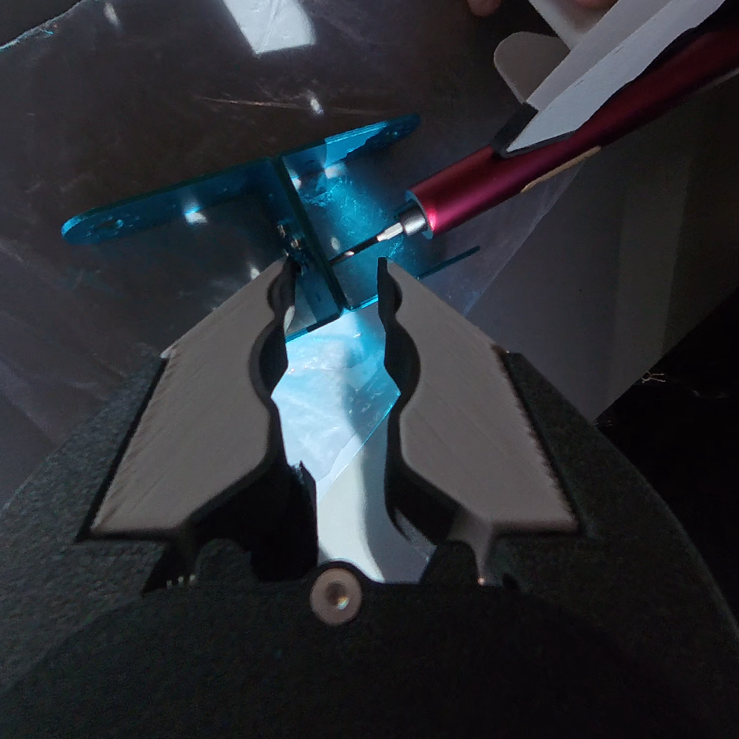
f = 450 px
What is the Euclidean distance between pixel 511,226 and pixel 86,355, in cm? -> approx. 17.4 cm
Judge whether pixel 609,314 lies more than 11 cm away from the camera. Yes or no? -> yes
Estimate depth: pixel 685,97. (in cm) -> approx. 15.5 cm
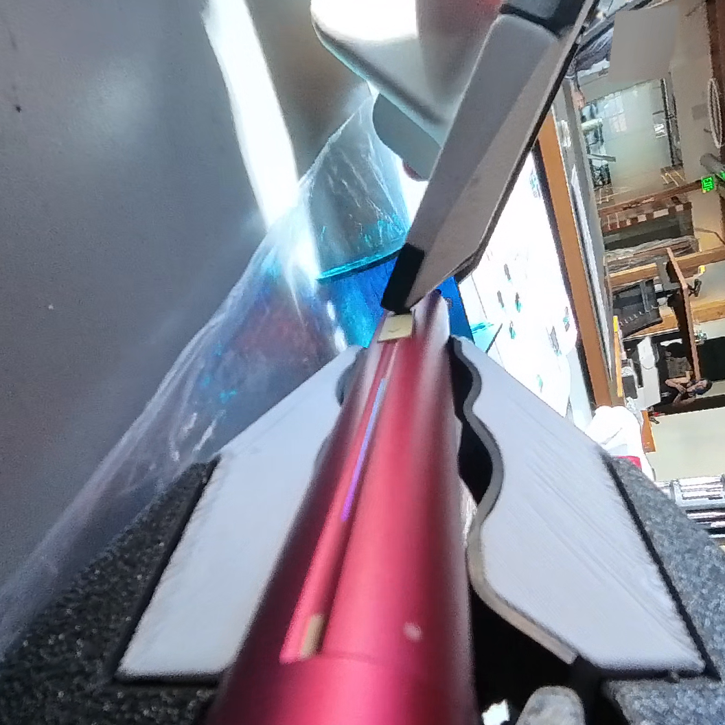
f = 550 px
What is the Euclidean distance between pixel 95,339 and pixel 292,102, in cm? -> approx. 11.1 cm
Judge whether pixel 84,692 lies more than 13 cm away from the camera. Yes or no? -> no
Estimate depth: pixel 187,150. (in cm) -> approx. 13.3 cm
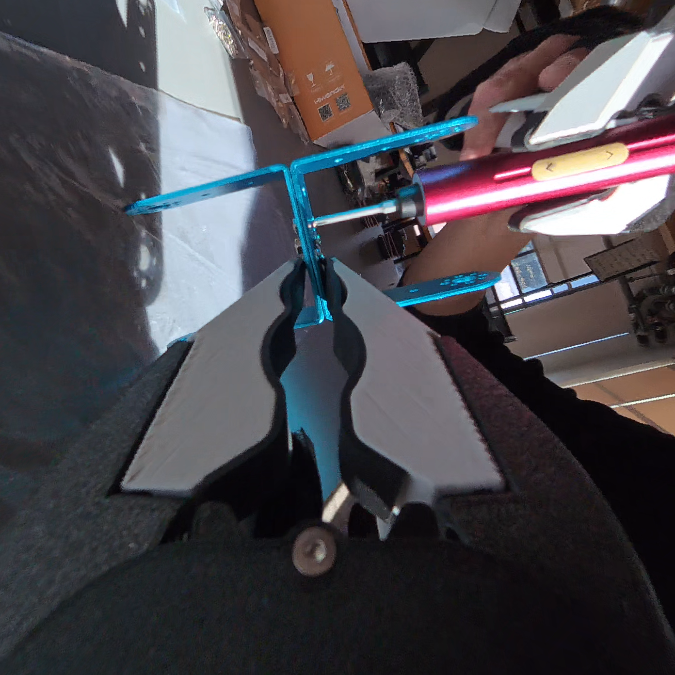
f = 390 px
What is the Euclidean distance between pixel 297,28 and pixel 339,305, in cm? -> approx. 47.0 cm
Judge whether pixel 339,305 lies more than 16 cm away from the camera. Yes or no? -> no
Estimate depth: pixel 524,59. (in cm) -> approx. 17.1 cm
